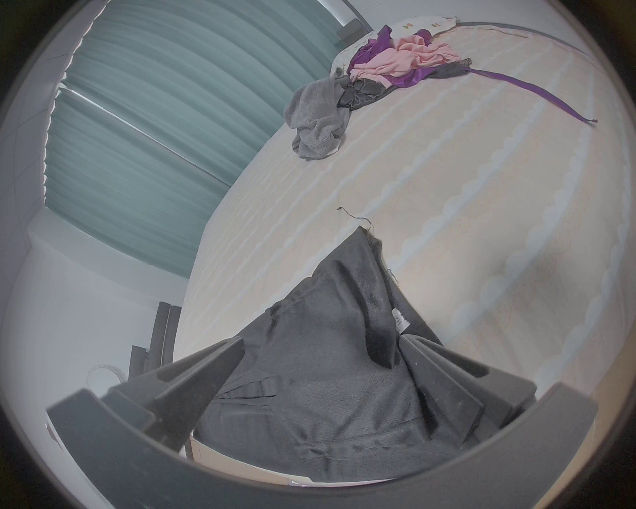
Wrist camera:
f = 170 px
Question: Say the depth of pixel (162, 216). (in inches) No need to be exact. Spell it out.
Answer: fifty-six inches

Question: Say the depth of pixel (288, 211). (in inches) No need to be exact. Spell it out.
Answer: thirteen inches

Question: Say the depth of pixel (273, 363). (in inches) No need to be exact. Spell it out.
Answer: eight inches

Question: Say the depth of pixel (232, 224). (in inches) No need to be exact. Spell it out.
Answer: twenty-four inches

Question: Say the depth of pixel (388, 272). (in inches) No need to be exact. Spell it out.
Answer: six inches

